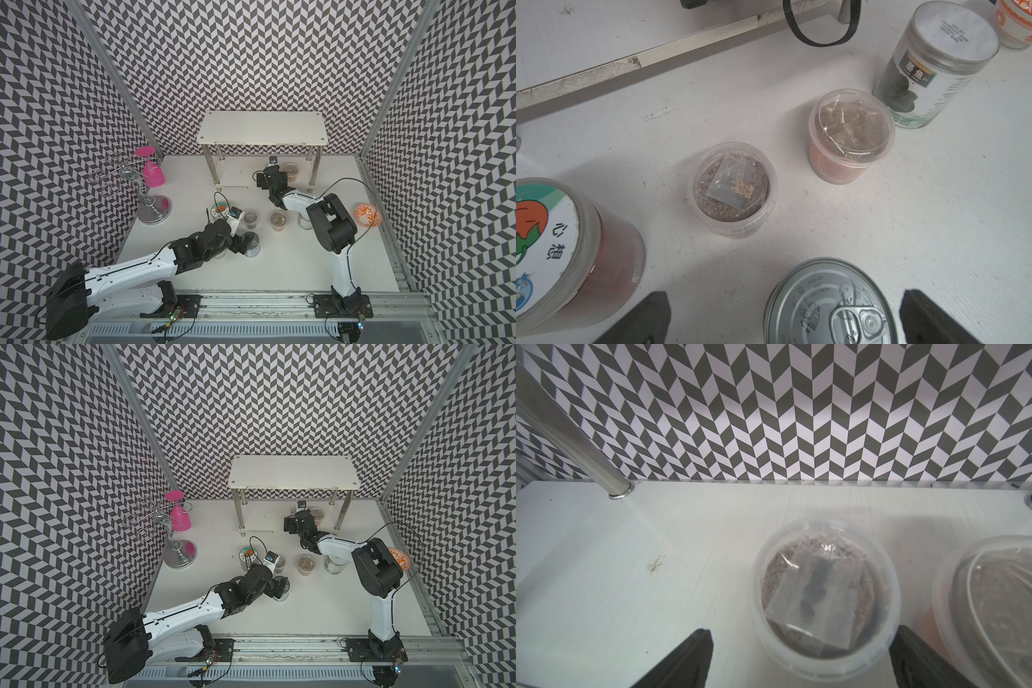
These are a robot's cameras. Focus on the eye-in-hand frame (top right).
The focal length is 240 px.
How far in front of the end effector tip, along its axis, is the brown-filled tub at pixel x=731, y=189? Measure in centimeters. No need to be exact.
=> It's 10 cm.
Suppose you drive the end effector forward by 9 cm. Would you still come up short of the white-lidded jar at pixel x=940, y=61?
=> Yes
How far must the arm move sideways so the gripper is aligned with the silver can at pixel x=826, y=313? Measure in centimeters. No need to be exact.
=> For the silver can at pixel x=826, y=313: 3 cm right.
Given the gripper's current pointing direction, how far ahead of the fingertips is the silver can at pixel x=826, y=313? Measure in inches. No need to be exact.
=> Roughly 1 in.
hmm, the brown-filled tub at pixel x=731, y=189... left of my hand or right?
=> Left, as far as I can tell.
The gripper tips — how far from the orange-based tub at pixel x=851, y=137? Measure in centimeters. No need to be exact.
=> 16 cm.
